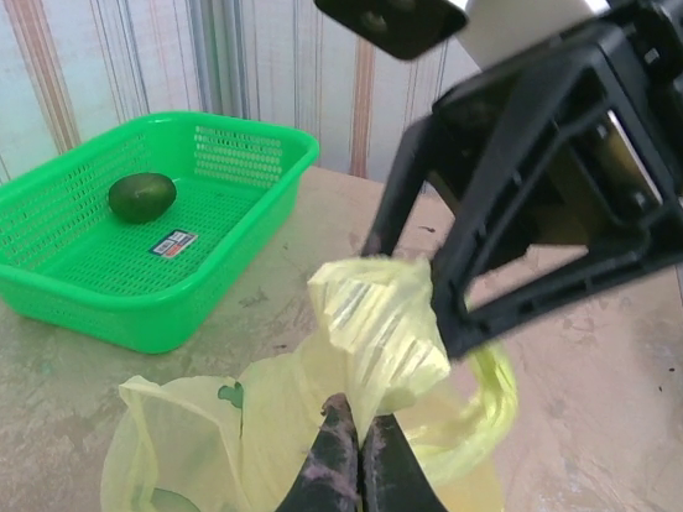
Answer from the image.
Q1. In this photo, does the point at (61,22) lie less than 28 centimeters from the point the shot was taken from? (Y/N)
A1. N

